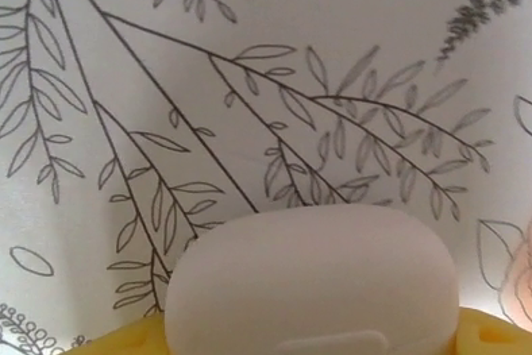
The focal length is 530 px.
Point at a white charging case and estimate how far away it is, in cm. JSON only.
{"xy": [311, 316], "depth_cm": 7.0}
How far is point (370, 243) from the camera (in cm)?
7.4
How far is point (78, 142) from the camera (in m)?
0.085
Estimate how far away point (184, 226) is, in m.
0.091
